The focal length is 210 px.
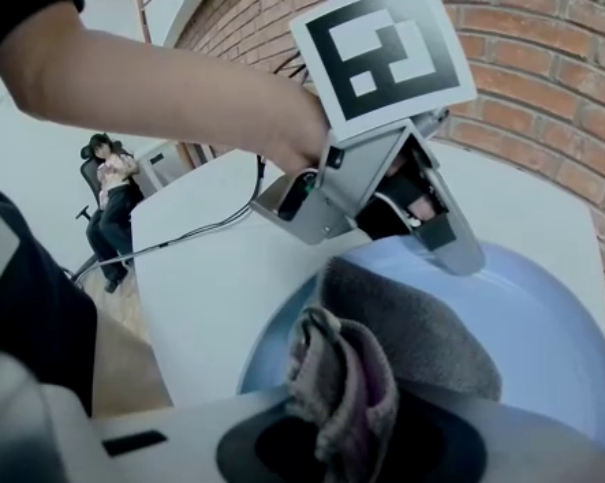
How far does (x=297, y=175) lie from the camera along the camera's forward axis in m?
0.145

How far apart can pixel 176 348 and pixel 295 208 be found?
0.178 m

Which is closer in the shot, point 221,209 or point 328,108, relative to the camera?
point 328,108

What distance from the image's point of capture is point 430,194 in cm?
10.4

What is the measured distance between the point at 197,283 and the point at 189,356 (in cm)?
8.9

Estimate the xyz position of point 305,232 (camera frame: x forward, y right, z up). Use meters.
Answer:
(0.157, 0.002, 0.007)

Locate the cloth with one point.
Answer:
[422,330]

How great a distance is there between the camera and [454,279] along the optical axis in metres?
0.139

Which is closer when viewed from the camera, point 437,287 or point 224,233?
point 437,287

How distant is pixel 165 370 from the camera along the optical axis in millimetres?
166

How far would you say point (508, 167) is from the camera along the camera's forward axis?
28.6 centimetres

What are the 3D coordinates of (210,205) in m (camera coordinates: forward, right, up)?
(0.372, -0.163, 0.066)

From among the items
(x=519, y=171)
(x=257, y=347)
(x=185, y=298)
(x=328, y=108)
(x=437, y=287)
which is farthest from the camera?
(x=519, y=171)

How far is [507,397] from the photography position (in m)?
0.075

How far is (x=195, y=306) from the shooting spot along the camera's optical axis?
0.213 meters

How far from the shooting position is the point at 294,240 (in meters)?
0.240

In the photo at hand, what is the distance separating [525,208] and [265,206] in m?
0.354

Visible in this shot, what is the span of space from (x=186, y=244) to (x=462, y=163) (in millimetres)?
498
